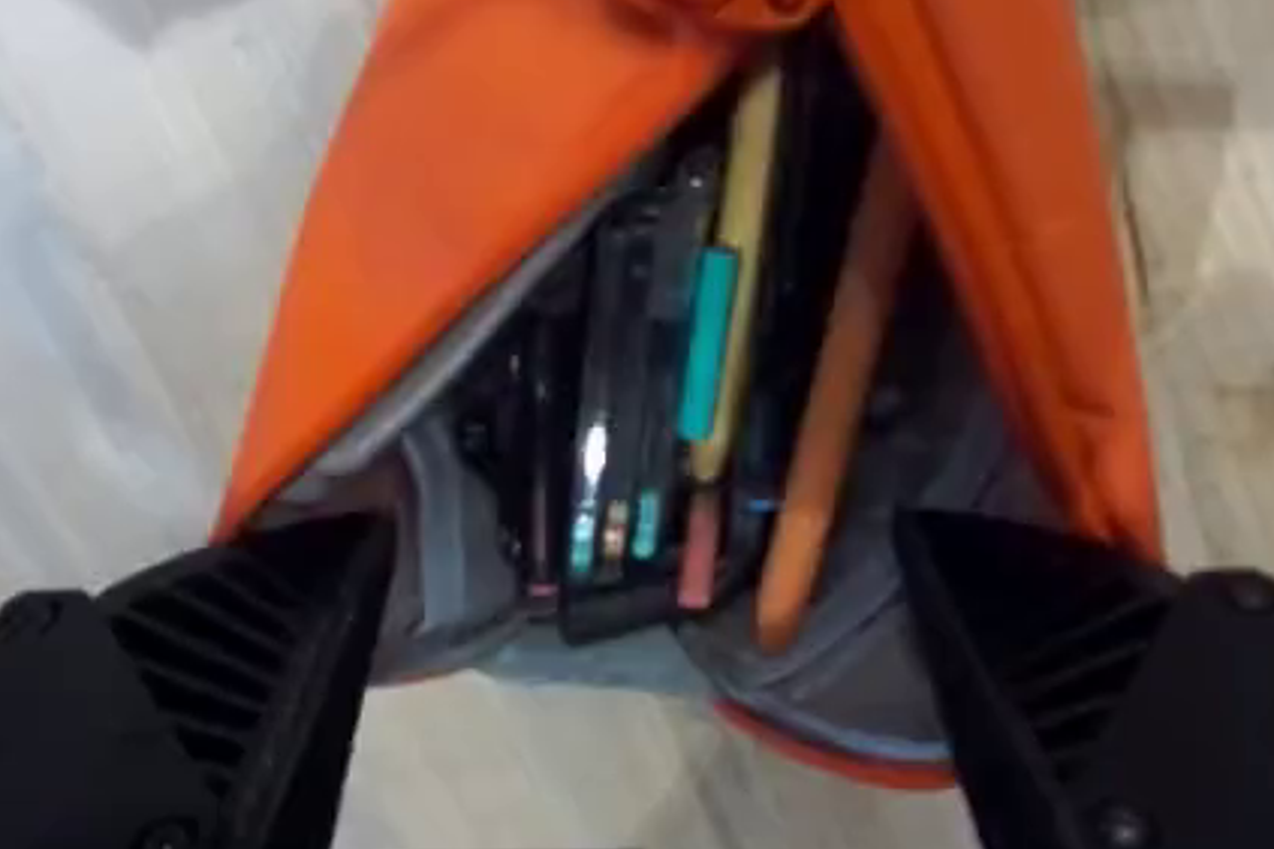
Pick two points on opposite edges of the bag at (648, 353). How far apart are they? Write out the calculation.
Actual size ≈ 13.2 cm
Endpoints: (266, 353), (1133, 353)
Size in pixels = 1133 − 266 = 867 px
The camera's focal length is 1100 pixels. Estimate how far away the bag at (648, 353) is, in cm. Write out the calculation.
Distance from the camera = focal length × actual size / size in pixels = 1100 × 13.2 / 867 = 16.7 cm
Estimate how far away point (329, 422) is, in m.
0.17
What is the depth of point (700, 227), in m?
0.20
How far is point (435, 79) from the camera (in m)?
0.17
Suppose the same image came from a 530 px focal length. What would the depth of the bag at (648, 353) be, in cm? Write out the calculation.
Distance from the camera = focal length × actual size / size in pixels = 530 × 13.2 / 867 = 8.1 cm
